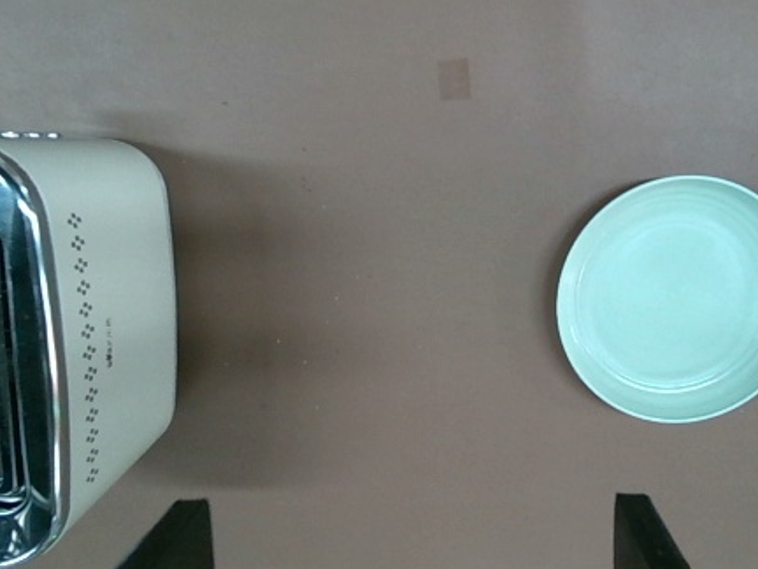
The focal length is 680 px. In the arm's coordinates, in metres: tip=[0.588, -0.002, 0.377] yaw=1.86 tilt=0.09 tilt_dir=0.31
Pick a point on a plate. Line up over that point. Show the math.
Plate: pixel (683, 299)
Where the gripper would land: (446, 248)
Offset right in the image ≈ 0.188 m
Offset up in the image ≈ -0.044 m
Image right, in the arm's axes = (cos(yaw), sin(yaw)) = (cos(1.86), sin(1.86)) = (-0.285, 0.958)
Image up, in the arm's axes = (-sin(yaw), cos(yaw)) = (-0.958, -0.285)
Move = offset right * image right + offset up * image up = 0.188 * (-0.285, 0.958) + (-0.044) * (-0.958, -0.285) = (-0.011, 0.193) m
Target = tip + move = (0.588, -0.002) + (-0.011, 0.193) = (0.577, 0.191) m
Length of the move = sqrt((-0.011)^2 + 0.193^2) = 0.193 m
Lined up before moving (within 0.02 m)? 0.193 >= 0.02, so no
